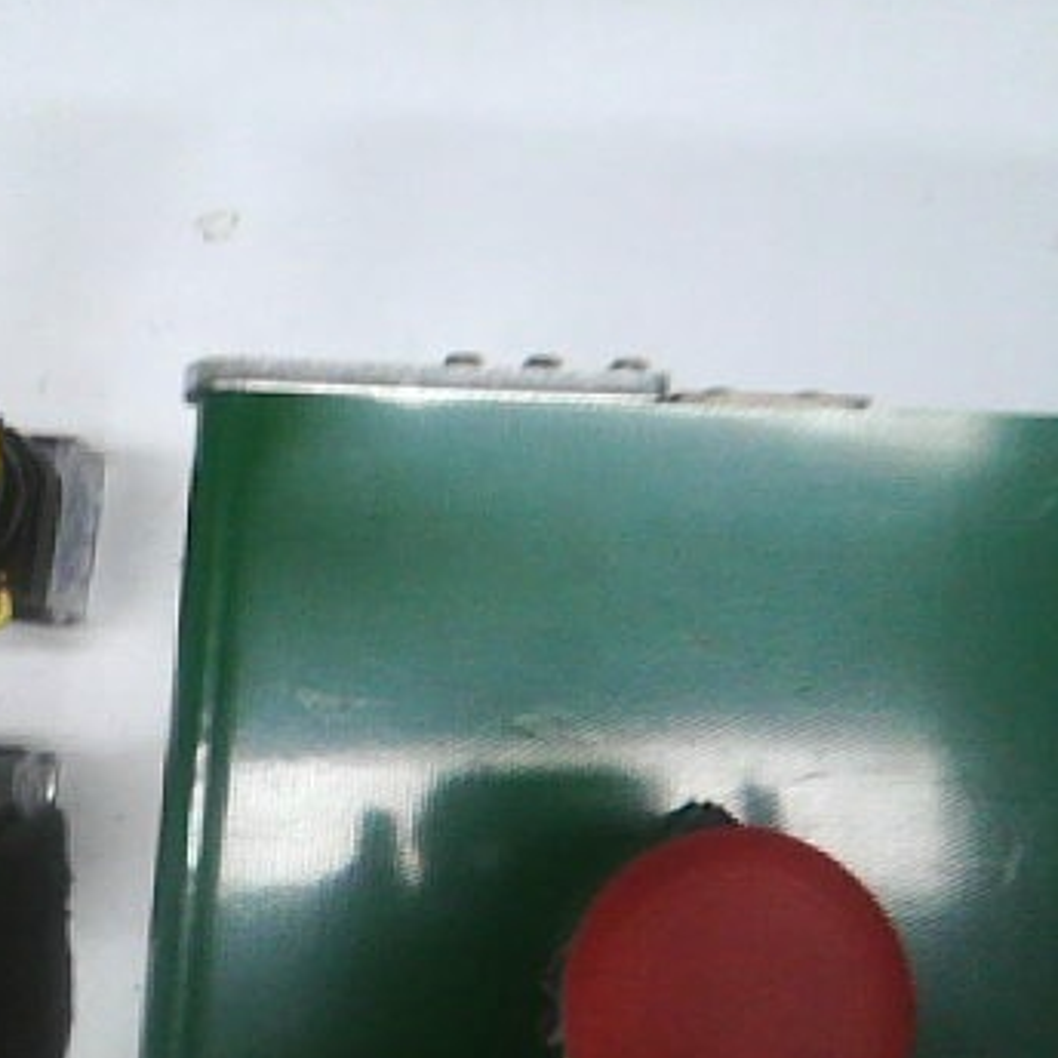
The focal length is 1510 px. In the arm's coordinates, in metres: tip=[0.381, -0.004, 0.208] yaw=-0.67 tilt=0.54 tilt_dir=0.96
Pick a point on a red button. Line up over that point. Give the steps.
Red button: at (733, 1007)
Going straight down, the gripper lands at: (571, 949)
Offset right in the picture: about 0.017 m
Offset up in the picture: about -0.005 m
Picture right, in the arm's axes = (cos(yaw), sin(yaw)) = (cos(-0.67), sin(-0.67)) = (0.784, -0.621)
Picture up, in the arm's axes = (-sin(yaw), cos(yaw)) = (0.621, 0.784)
Move = offset right * picture right + offset up * picture up = 0.017 * (0.784, -0.621) + (-0.005) * (0.621, 0.784) = (0.010, -0.014) m
Target = tip + move = (0.381, -0.004) + (0.010, -0.014) = (0.391, -0.018) m
Distance to move = sqrt(0.010^2 + (-0.014)^2) = 0.017 m
Lined up already (within 0.02 m)? 0.017 < 0.02, so yes
